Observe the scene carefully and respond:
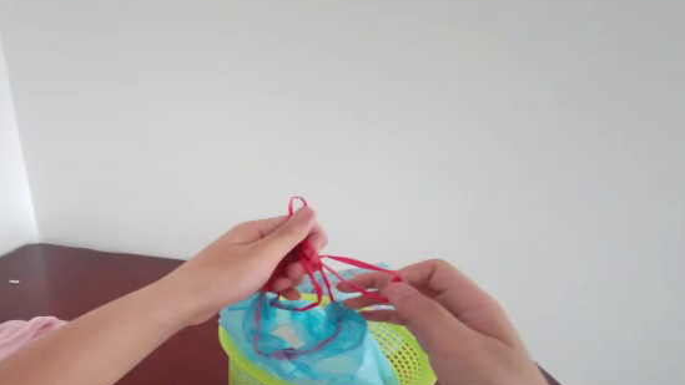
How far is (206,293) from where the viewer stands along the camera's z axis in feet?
0.783

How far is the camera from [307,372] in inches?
12.38

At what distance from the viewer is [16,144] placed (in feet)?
3.139

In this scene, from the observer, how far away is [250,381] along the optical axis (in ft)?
1.217

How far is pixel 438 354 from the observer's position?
24.3cm

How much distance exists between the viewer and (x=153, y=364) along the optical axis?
0.547 metres

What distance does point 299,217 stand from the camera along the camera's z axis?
30.1cm

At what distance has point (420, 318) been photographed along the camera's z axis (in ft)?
0.846

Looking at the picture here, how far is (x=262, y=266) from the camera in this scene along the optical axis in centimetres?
26.9
